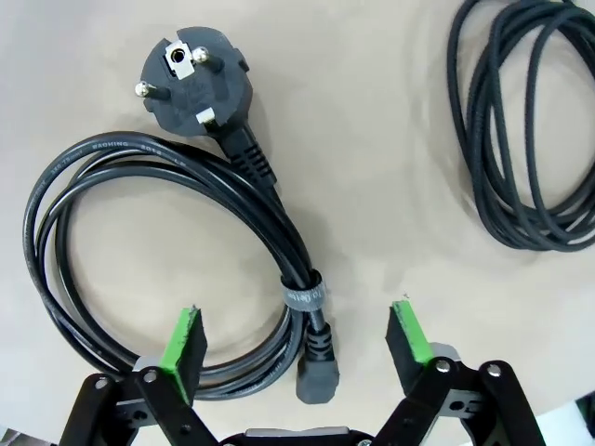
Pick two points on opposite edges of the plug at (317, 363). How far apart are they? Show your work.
True size ≈ 1.9 cm
Edge pixels: (298, 363), (337, 363)
Size in pixels = 337 - 298 = 39 px
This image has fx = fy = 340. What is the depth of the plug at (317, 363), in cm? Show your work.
Depth = focal length * true size / size in pixels = 340 * 1.9 / 39 = 16.6 cm
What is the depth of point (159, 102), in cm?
9.8
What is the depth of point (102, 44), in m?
0.12
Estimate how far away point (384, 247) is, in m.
0.16
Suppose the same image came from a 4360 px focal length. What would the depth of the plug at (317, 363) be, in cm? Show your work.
Depth = focal length * true size / size in pixels = 4360 * 1.9 / 39 = 212.4 cm
